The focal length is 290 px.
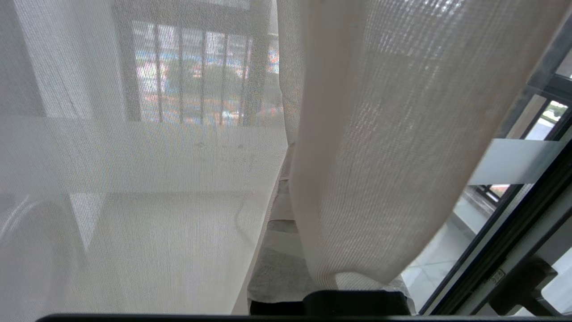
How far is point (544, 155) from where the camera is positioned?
1.320ft

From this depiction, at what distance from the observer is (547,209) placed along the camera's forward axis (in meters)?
0.408

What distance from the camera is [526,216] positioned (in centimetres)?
41.9

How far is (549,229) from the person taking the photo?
0.418 m

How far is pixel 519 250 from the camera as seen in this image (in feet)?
1.451

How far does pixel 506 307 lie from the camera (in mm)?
471

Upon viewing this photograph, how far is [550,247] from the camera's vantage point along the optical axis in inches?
16.90
